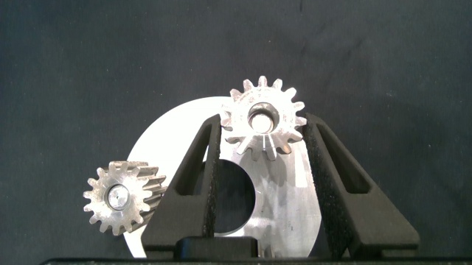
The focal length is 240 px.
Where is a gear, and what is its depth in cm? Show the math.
Location: (125, 195)
Endpoints: (103, 231), (138, 162)
Size in the image = √((138 - 103)² + (231 - 162)²) = 77 px
Real size ≈ 4.2 cm
Distance = focal length · real size / size in the image = 240 · 4.2 / 77 = 13.1 cm
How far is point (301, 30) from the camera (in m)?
0.175
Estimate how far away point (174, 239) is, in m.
0.065
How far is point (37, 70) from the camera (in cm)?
18.9
